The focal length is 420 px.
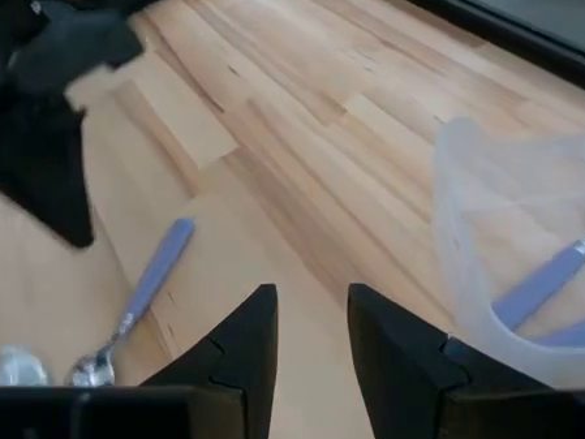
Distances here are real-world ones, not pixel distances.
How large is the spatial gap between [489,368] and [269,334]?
1.45 inches

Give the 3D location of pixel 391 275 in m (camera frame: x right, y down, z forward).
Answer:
(0.067, 0.038, 0.288)

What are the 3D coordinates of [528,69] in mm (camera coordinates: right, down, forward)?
(210, -134, 383)

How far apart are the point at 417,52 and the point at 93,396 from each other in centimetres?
44.6

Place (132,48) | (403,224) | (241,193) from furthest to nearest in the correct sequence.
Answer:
1. (241,193)
2. (403,224)
3. (132,48)

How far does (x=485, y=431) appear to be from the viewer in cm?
5.1

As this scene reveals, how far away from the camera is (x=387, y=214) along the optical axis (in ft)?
1.040

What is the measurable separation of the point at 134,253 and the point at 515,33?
0.387 meters

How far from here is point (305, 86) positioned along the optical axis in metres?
0.415

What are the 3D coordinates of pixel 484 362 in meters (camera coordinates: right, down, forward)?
(0.030, 0.023, 0.067)

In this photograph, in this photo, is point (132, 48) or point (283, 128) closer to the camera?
point (132, 48)

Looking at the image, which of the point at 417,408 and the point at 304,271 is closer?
the point at 417,408

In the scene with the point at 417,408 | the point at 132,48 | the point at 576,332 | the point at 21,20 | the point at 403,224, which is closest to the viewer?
the point at 417,408

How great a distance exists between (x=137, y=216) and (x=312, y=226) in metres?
0.148

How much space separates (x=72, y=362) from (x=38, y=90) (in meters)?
0.188

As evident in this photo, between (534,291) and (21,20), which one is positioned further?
(21,20)

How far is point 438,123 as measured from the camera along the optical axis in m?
0.362

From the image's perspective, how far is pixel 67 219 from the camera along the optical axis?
0.243m

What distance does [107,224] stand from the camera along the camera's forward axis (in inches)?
13.75

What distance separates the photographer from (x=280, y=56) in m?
0.448

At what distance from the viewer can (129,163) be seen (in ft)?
1.275

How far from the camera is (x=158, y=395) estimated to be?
3.4 centimetres

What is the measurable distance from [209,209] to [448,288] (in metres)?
0.190
